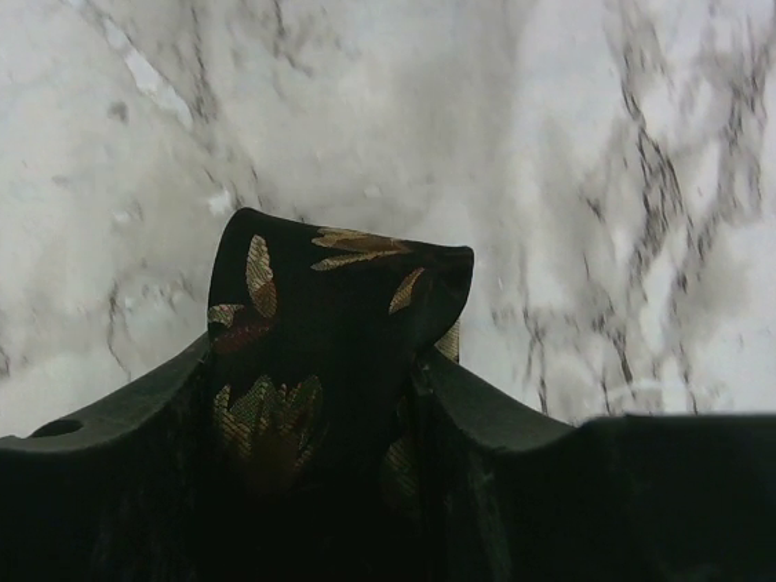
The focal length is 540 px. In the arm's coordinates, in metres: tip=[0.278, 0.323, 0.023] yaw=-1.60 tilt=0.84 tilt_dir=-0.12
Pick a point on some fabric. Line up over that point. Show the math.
Fabric: at (324, 313)
Spot straight below the gripper: (318, 325)
Error right in the image ≈ -0.001 m
Error up in the image ≈ 0.010 m
Image right, in the arm's axes = (cos(yaw), sin(yaw)) = (cos(-1.60), sin(-1.60)) = (-0.029, -1.000)
Image up, in the arm's axes = (-sin(yaw), cos(yaw)) = (1.000, -0.029)
Move = error right × image right + error up × image up = -0.001 × (-0.029, -1.000) + 0.010 × (1.000, -0.029) = (0.010, 0.001) m
Goal = tip + move = (0.278, 0.323) + (0.010, 0.001) = (0.288, 0.324) m
Distance to move = √(0.010² + 0.001²) = 0.010 m
Lined up already (within 0.02 m)? 0.010 < 0.02, so yes
